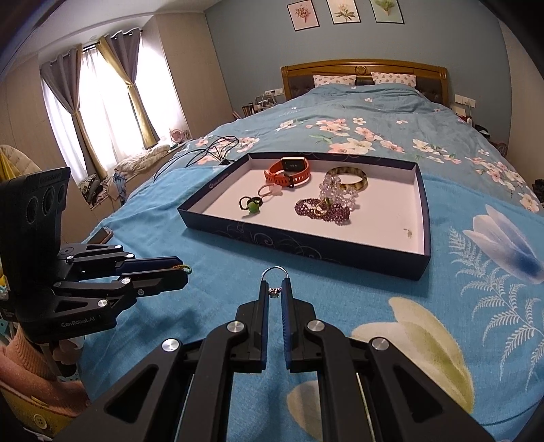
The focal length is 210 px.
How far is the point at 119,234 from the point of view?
0.325 meters

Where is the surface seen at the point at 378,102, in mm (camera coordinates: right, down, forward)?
(782, -987, 1174)

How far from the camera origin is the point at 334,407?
0.134 feet

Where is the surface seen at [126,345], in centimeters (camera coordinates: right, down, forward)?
(-14.8, 11.1, 15.0)

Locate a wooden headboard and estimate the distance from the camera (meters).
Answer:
[364,68], 1.389 meters

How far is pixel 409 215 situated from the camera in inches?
8.12

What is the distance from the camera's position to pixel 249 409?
4.11 inches

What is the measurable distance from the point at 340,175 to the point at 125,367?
365mm

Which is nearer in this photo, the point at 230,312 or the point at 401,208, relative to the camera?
the point at 230,312

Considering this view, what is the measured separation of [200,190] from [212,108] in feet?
8.751

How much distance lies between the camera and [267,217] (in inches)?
10.13

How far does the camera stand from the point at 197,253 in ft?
0.773

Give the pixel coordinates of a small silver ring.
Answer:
[276,272]

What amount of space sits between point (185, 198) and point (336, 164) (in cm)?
26.6

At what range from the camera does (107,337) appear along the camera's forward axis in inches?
6.25

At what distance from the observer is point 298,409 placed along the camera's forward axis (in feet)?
0.327

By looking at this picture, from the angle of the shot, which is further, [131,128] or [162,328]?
[131,128]

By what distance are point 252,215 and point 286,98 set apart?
2360 millimetres

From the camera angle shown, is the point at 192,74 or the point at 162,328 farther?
the point at 192,74
